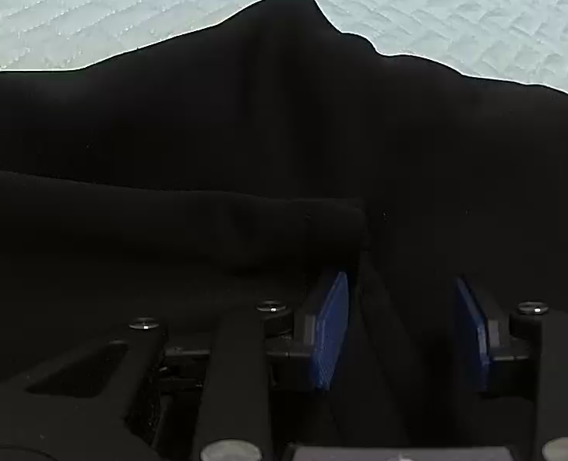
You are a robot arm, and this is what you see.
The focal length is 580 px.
Between the spot at pixel <308, 223> and the black garment located at <488, 179>, the more distant from the lens is the black garment located at <488, 179>.
In this image, the spot at pixel <68, 36> is behind the spot at pixel <173, 251> by roughly 9 centimetres.
The depth of the spot at pixel <334, 249> is 14 centimetres.
